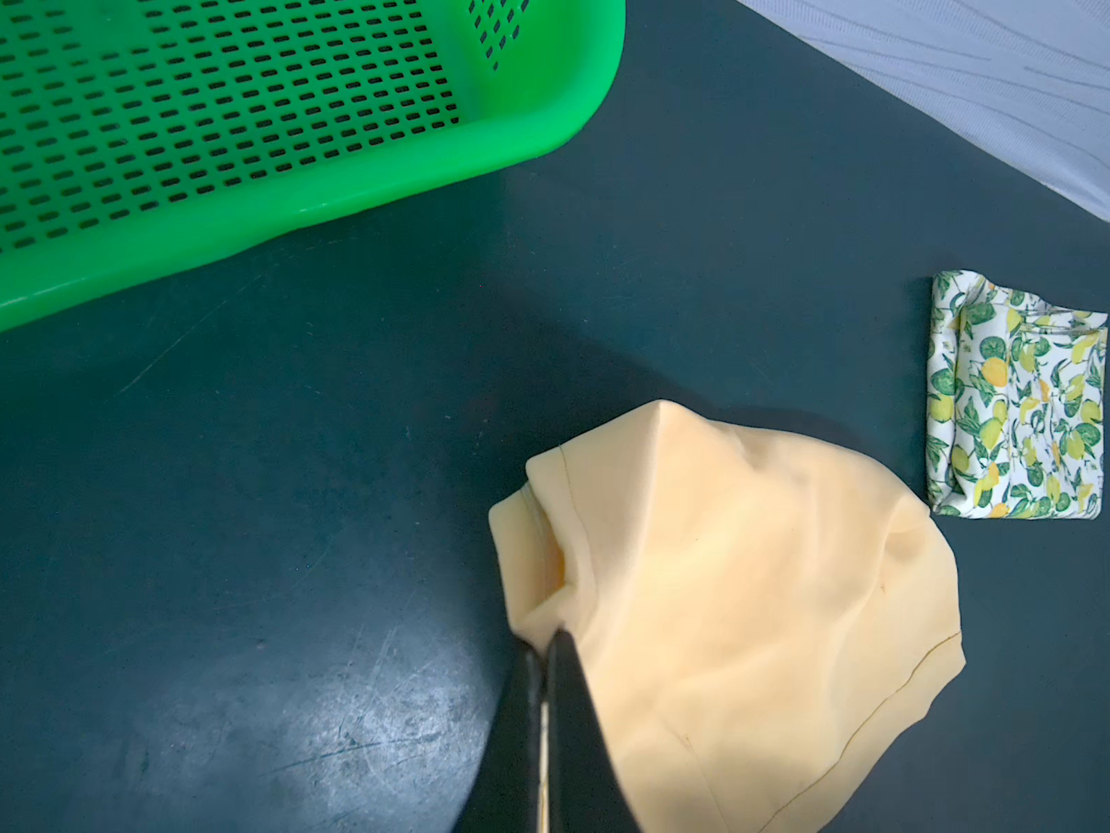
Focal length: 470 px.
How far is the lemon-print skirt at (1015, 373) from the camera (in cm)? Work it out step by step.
True size ≈ 18.4 cm
Edge pixels: (1012, 517), (1018, 290)
Size in pixels = √((1018 − 1012)² + (517 − 290)²) = 227 px
Distance = focal length × true size / size in pixels = 470 × 18.4 / 227 = 38.1 cm
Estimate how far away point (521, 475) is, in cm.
26.8
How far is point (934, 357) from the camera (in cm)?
37.5
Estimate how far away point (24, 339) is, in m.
0.198
